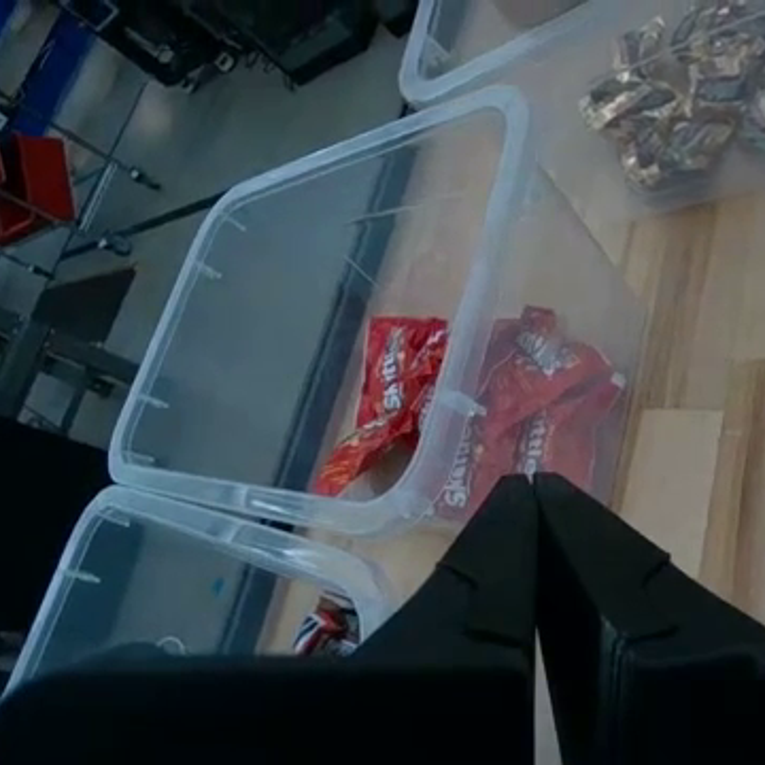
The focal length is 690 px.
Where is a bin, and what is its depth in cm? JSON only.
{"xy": [236, 383], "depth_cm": 44.4}
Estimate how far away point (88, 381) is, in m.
2.670
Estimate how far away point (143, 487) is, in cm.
33.5
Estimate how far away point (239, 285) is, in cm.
43.3
